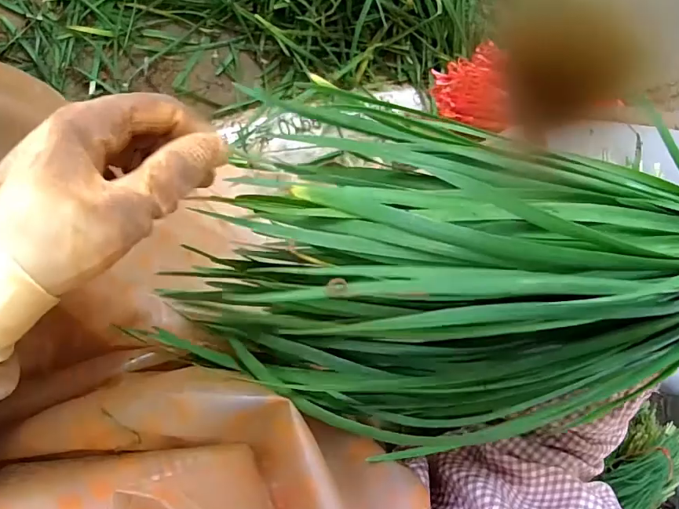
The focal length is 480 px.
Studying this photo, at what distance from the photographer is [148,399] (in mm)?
208

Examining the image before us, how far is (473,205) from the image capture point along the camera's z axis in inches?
7.98

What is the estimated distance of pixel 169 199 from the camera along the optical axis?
0.610 feet

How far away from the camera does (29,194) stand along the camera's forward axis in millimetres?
153

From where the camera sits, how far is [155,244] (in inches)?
13.24

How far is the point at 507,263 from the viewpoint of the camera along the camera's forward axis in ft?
0.620

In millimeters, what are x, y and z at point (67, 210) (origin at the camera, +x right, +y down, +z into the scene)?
(-98, -17, 155)

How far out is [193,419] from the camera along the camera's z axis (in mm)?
213

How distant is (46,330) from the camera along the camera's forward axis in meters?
0.246

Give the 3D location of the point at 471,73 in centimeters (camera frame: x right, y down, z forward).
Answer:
(19.7, -24.7, 62.8)

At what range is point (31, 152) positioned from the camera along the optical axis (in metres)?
0.160

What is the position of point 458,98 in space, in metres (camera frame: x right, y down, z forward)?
(0.169, -0.203, 0.609)
